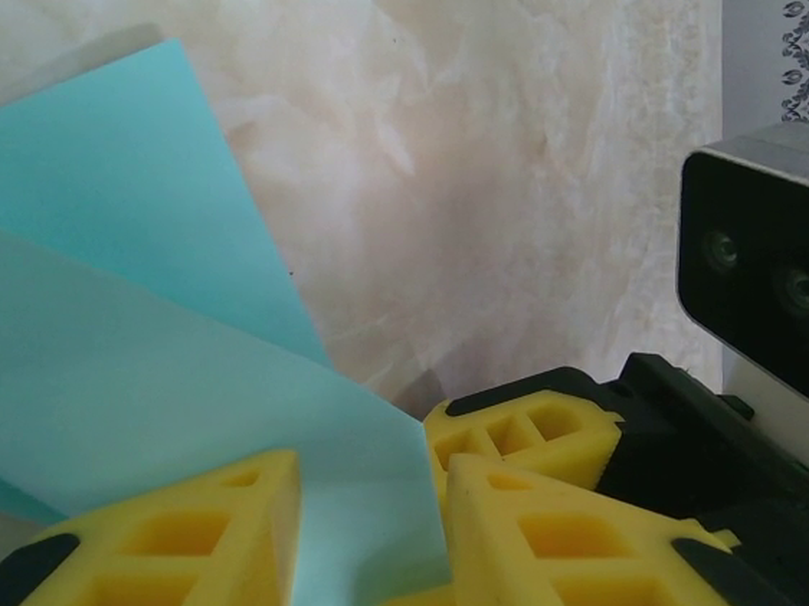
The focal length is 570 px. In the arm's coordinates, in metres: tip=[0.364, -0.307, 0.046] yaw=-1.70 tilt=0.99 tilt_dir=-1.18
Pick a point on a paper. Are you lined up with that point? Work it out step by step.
Paper: at (110, 167)
Where the gripper would land if lowered vertically: (258, 443)
Offset right in the picture ≈ -0.029 m
Offset up in the picture ≈ 0.050 m
Picture right, in the arm's axes = (cos(yaw), sin(yaw)) = (cos(-1.70), sin(-1.70)) = (-0.129, -0.992)
Picture up, in the arm's axes = (-sin(yaw), cos(yaw)) = (0.992, -0.129)
Move = offset right × picture right + offset up × picture up = -0.029 × (-0.129, -0.992) + 0.050 × (0.992, -0.129) = (0.053, 0.022) m
Target = tip + move = (0.364, -0.307) + (0.053, 0.022) = (0.417, -0.285) m
Length of the move = √(0.053² + 0.022²) = 0.057 m
Lined up (within 0.02 m)? 0.057 ≥ 0.02, so no
